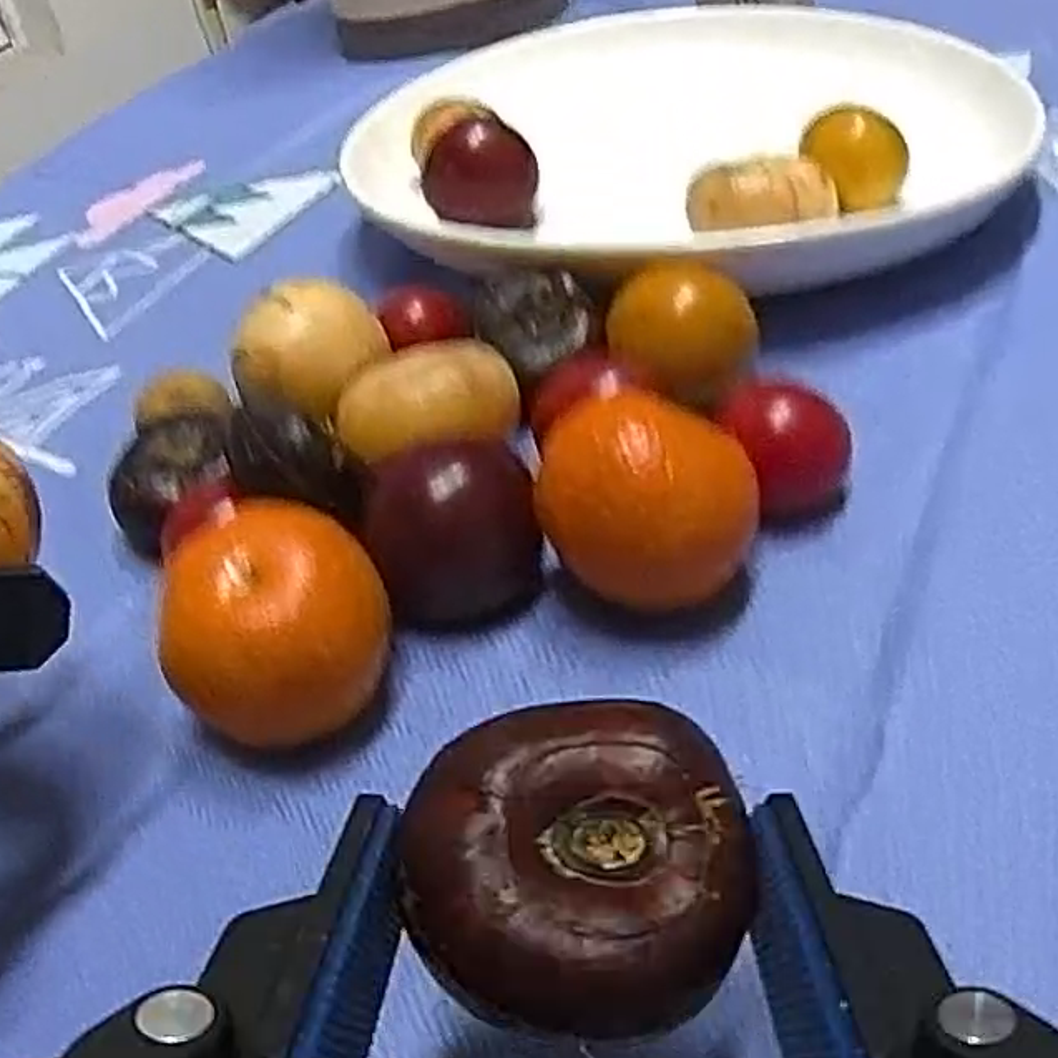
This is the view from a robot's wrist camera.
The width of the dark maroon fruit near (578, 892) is 3.9 centimetres.
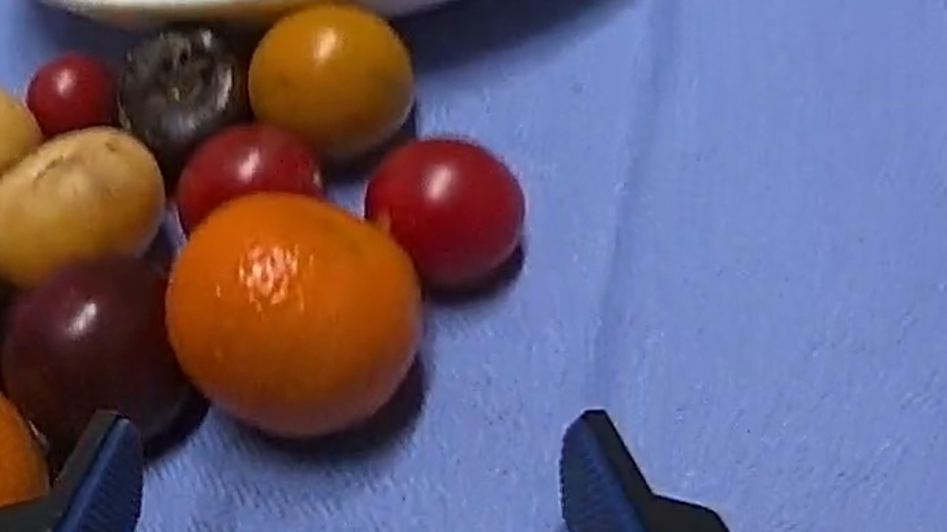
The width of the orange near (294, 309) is 4.5 centimetres.
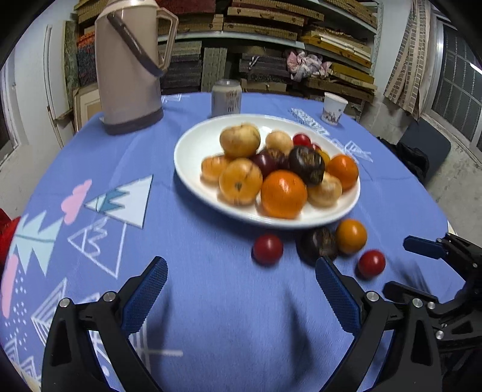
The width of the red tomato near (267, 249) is 2.7 centimetres.
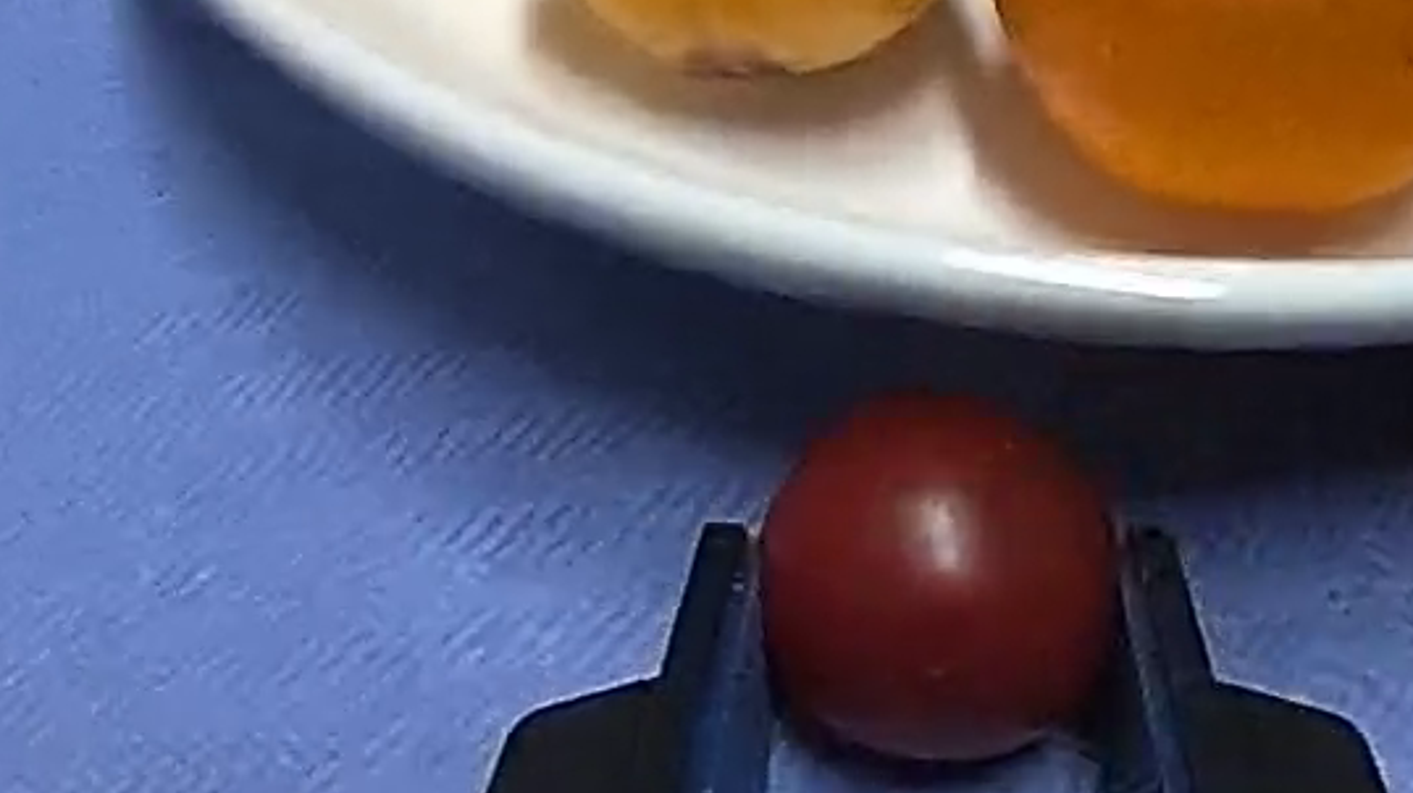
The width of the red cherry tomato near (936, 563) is 2.6 centimetres.
